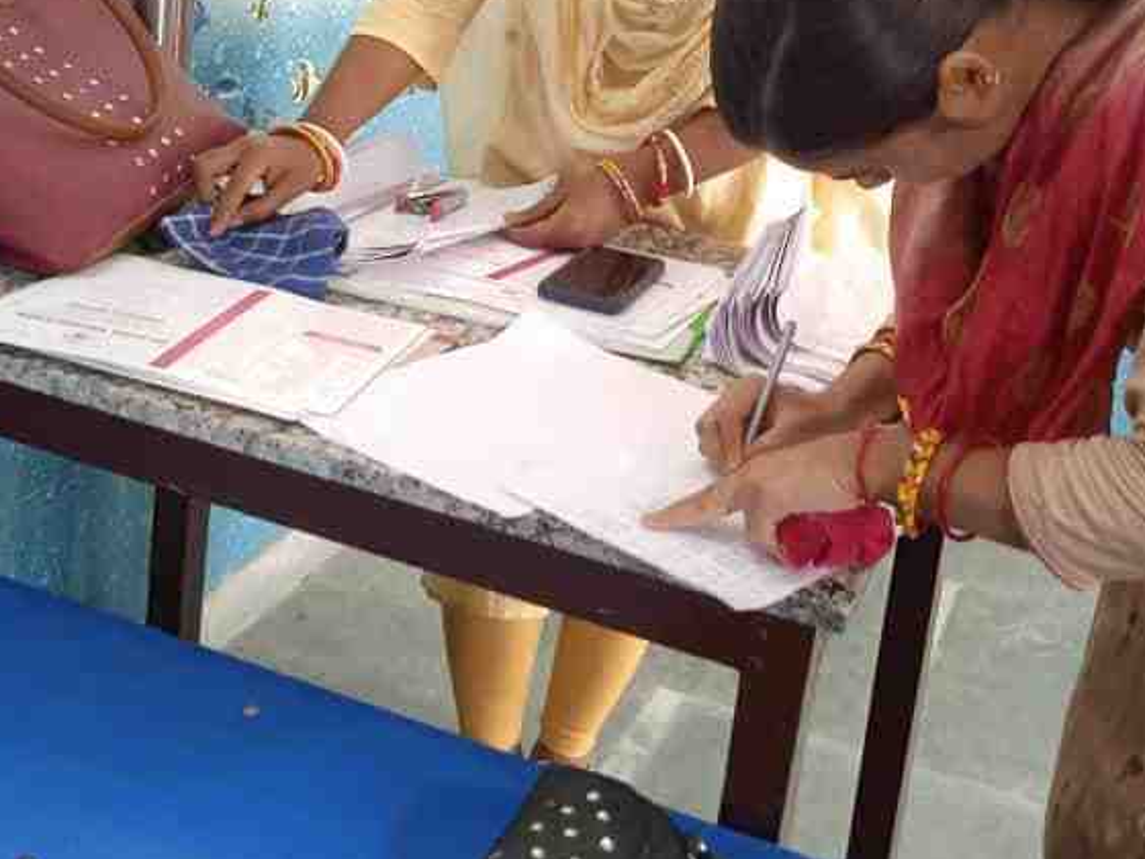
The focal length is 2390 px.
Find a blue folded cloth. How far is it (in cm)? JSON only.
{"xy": [266, 248], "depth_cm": 204.0}
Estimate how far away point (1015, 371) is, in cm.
162.8
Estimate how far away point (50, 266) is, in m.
1.944
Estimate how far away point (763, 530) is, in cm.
167.5
